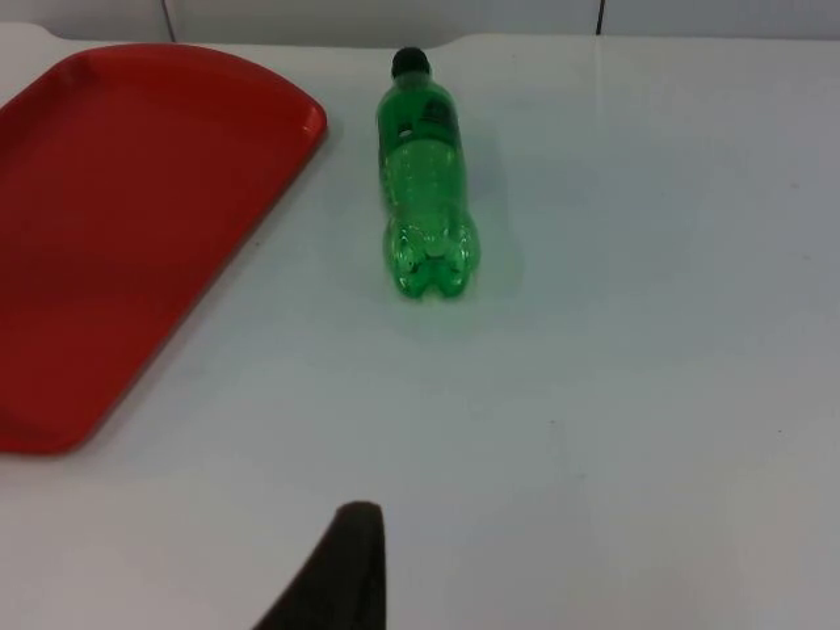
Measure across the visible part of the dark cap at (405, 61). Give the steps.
Actual span ≈ 2.6 cm
Opposite edges: (393, 63), (427, 59)
Span in pixels = √((427 − 393)² + (63 − 59)²) = 34 px
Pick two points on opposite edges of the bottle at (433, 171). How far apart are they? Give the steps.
Actual span ≈ 5.6 cm
Opposite edges: (381, 175), (465, 169)
Span in pixels = √((465 − 381)² + (175 − 169)²) = 84 px
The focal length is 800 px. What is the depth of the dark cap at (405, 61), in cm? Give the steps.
Depth = focal length × actual span / span in pixels = 800 × 2.6 / 34 = 61.2 cm
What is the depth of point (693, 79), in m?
0.660
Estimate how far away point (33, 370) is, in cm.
48.8
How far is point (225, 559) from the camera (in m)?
0.404
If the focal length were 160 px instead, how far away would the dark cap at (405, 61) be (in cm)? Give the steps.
Depth = focal length × actual span / span in pixels = 160 × 2.6 / 34 = 12.2 cm
